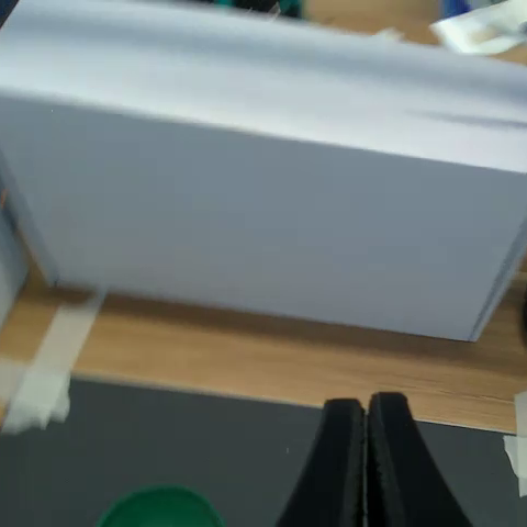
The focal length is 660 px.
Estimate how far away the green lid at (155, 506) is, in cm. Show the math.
True size ≈ 6.3 cm
Endpoints: (112, 506), (213, 506)
Apparent size = 213 − 112 = 101 px
Distance = focal length × true size / apparent size = 660 × 6.3 / 101 = 41.2 cm
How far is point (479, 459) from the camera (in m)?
0.46
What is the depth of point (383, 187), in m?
0.37
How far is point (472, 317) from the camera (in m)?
0.48
